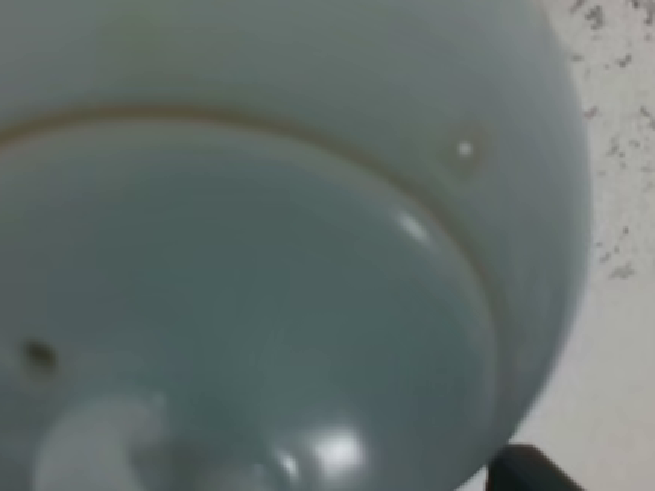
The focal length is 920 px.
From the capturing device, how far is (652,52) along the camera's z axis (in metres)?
0.14

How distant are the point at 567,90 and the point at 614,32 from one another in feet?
0.03

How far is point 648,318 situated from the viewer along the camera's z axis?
170mm

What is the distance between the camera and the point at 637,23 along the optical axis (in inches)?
5.25

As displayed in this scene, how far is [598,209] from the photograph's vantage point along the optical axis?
153 millimetres

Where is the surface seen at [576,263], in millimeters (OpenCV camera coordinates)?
(42, 3, 159)

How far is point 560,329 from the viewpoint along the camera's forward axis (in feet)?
0.54

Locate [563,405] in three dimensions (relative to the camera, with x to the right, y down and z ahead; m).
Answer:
(0.046, 0.031, 0.183)

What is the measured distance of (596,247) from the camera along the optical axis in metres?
0.16

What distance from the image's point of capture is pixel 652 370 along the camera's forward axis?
0.18 meters

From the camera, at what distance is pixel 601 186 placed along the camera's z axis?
150 mm

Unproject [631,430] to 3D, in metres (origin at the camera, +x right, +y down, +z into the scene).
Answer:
(0.062, 0.038, 0.190)

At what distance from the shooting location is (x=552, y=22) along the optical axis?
0.433 feet
